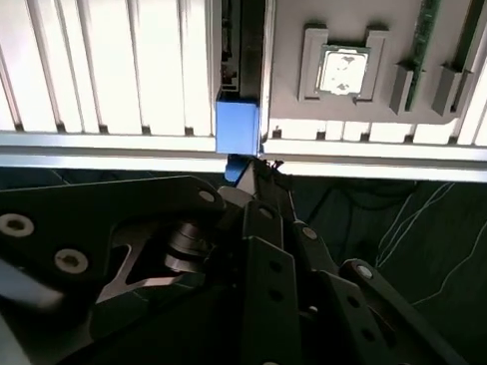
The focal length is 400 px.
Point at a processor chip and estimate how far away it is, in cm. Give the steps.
Pixel: (342, 67)
Opposite edges: (320, 66), (365, 74)
Span in pixels = sqrt((365 - 320)^2 + (74 - 66)^2) = 46 px
Real span: about 3.5 cm
Distance = focal length * real span / span in pixels = 400 * 3.5 / 46 = 30.4 cm
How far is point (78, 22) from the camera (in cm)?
31.0
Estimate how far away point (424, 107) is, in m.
0.327
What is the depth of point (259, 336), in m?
0.072
